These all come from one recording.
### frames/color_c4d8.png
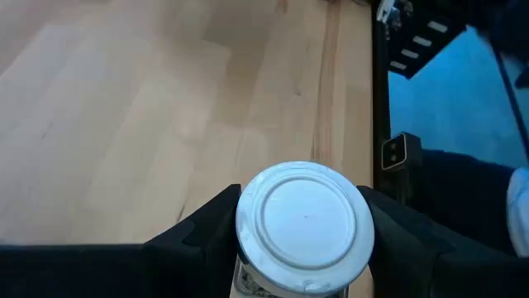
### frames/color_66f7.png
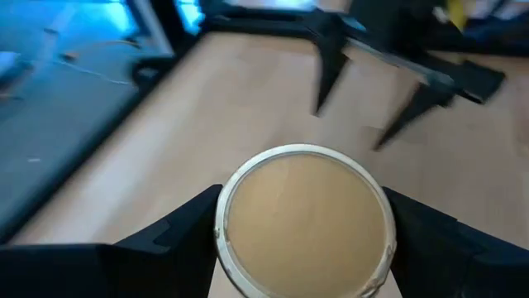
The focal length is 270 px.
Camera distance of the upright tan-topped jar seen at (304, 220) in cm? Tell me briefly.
Looks like 8.9 centimeters.

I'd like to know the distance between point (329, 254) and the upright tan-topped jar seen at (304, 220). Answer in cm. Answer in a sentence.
I get 1.3 centimeters.

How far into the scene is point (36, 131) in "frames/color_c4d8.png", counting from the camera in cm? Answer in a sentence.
I'd say 28.7 centimeters.

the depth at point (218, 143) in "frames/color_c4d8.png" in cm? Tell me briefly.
Somewhere near 33.3 centimeters.

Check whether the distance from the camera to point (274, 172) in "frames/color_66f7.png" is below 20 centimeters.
yep

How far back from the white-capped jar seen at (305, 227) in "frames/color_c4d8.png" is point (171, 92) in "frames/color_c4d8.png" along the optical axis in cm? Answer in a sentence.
Point (171, 92) in "frames/color_c4d8.png" sits 26.7 centimeters further back.

